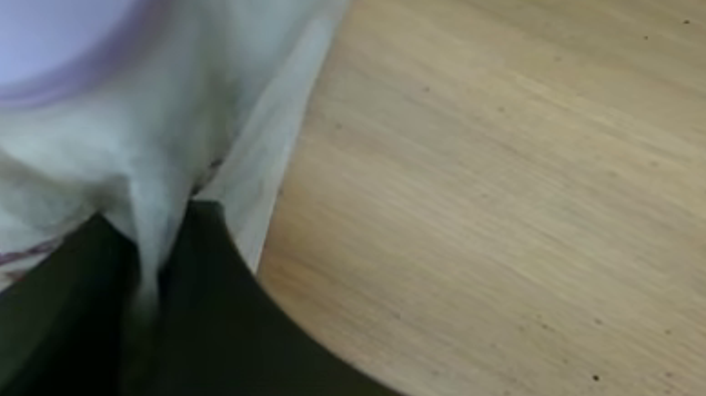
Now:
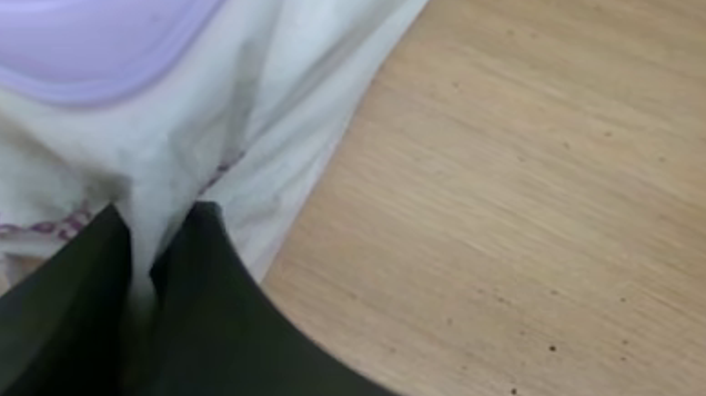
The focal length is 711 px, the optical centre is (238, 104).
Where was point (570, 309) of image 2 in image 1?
[614, 339]
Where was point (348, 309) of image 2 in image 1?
[391, 329]
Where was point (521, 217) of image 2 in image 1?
[565, 243]
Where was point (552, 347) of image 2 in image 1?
[595, 377]
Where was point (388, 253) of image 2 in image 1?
[432, 275]
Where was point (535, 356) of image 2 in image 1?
[578, 385]
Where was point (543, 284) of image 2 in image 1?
[586, 312]
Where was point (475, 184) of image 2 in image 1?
[520, 209]
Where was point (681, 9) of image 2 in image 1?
out of view
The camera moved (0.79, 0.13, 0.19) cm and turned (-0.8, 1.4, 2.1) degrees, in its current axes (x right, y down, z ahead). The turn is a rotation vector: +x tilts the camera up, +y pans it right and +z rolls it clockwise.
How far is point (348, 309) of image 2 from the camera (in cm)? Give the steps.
Same point in image 1: (391, 329)
Lens distortion: small
With the camera's turn undone = (391, 329) rotated by (0.8, -1.4, -2.1) degrees = (380, 312)
Disparity in x = 380 − 348 = 32 px
Pixels from centre = 380 − 238 = 142 px
Depth = (focal length × move right − pixels from centre × move ahead) / disparity = (711 × 0.79 − 142 × 0.19) / 32 = (561.69 − 26.98) / 32 = 534.71 / 32 = 16.7 cm
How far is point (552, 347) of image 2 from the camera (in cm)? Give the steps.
Same point in image 1: (595, 377)
Lens distortion: small
With the camera's turn undone = (595, 377) rotated by (0.8, -1.4, -2.1) degrees = (581, 350)
Disparity in x = 581 − 552 = 29 px
Pixels from centre = 581 − 238 = 343 px
Depth = (focal length × move right − pixels from centre × move ahead) / disparity = (711 × 0.79 − 343 × 0.19) / 29 = (561.69 − 65.17) / 29 = 496.52 / 29 = 17.1 cm
